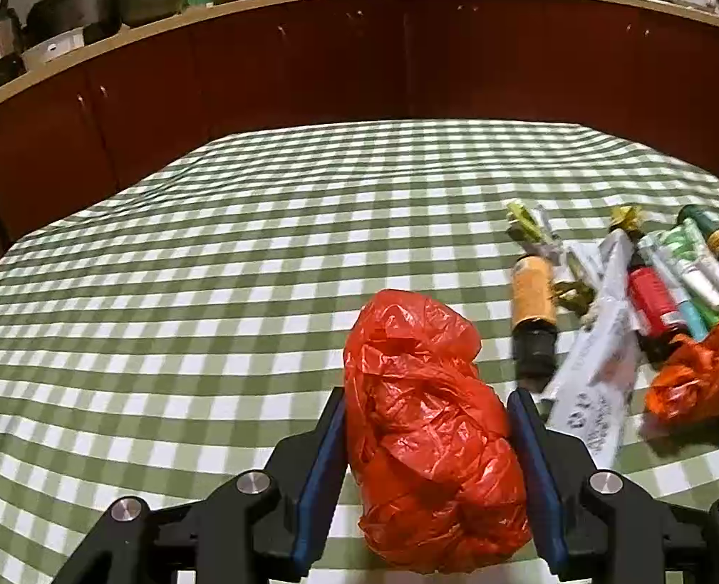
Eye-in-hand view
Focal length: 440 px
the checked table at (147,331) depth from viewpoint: 11 in.
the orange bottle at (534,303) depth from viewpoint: 8 in.
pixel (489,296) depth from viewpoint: 10 in.
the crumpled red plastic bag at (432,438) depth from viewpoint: 4 in.
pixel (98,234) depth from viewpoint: 15 in.
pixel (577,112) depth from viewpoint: 61 in.
